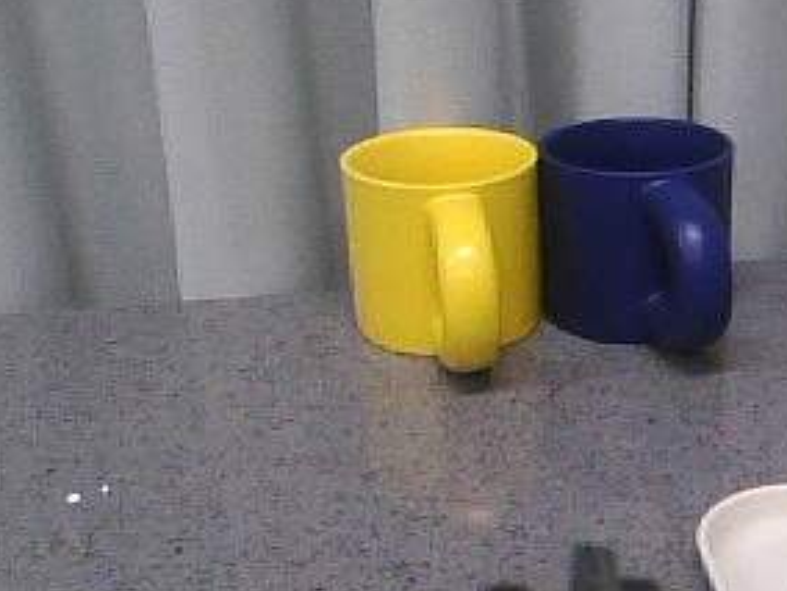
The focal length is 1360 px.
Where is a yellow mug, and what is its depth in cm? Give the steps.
Position in the image: (439, 201)
Opposite edges: (350, 251), (535, 246)
Size in the image = sqrt((535 - 350)^2 + (251 - 246)^2) = 185 px
Actual size ≈ 8.3 cm
Distance = focal length * actual size / size in the image = 1360 * 8.3 / 185 = 61.0 cm
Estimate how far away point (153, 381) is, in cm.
59.3
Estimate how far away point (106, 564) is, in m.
0.464
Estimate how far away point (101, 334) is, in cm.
63.7
